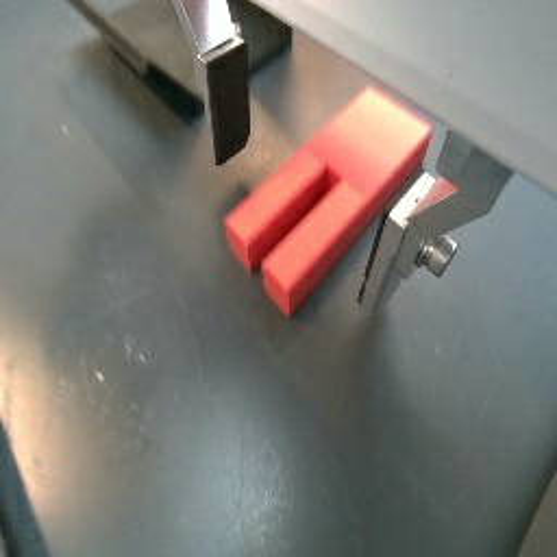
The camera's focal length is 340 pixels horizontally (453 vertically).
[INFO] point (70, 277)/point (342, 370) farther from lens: point (70, 277)
